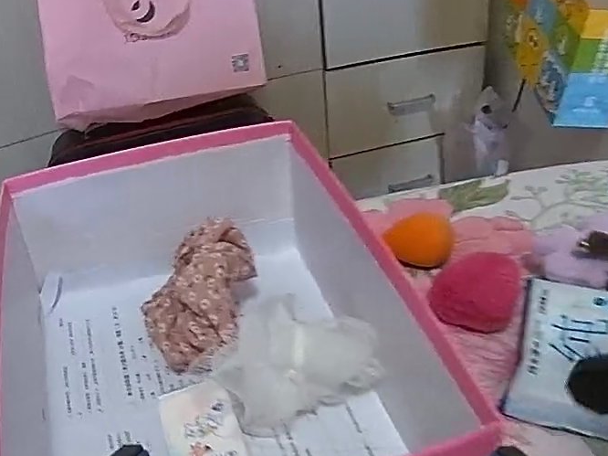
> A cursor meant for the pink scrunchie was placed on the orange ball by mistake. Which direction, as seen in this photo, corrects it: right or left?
left
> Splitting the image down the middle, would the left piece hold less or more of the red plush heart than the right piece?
less
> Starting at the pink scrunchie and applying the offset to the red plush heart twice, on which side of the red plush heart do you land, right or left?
right
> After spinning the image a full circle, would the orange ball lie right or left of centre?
right
